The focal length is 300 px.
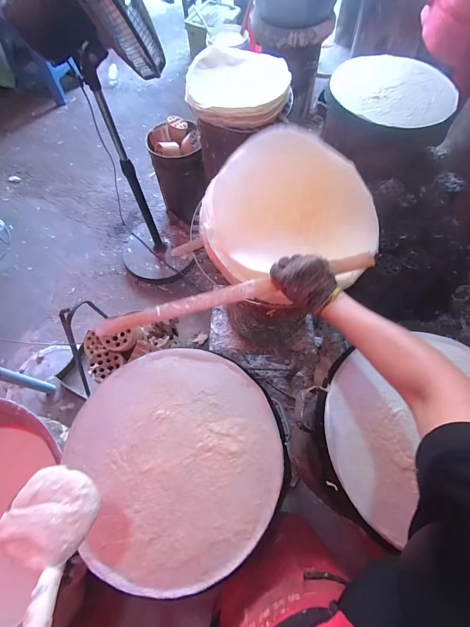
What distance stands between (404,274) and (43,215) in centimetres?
201.1

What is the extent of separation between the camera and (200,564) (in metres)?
0.449

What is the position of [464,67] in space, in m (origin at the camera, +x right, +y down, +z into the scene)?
(0.894, -0.955, 1.153)

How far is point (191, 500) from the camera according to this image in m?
0.483

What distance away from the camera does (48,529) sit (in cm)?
32.8

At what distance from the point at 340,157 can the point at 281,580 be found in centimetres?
79.3

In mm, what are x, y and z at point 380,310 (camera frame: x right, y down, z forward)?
(585, -12, 1190)

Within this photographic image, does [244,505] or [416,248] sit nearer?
[244,505]

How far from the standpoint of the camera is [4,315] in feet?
5.067

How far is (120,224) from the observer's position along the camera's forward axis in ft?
5.742

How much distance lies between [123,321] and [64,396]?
38.01 inches

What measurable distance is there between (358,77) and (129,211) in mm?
1344

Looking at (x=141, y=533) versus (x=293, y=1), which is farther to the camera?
(x=293, y=1)

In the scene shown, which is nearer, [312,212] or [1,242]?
[312,212]

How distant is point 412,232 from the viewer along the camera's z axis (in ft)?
3.680

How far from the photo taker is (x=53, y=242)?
5.673ft

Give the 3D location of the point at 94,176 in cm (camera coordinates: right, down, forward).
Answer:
(-91.7, -89.6, 193.5)

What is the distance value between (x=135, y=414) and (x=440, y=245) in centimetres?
123.9

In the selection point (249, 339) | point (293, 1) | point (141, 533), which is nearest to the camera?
point (141, 533)

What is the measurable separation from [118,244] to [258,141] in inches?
49.53

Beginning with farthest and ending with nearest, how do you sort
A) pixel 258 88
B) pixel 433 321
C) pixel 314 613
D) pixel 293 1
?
1. pixel 293 1
2. pixel 433 321
3. pixel 258 88
4. pixel 314 613

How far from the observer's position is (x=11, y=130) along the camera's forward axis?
2.038m

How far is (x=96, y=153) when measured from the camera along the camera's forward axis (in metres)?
1.956
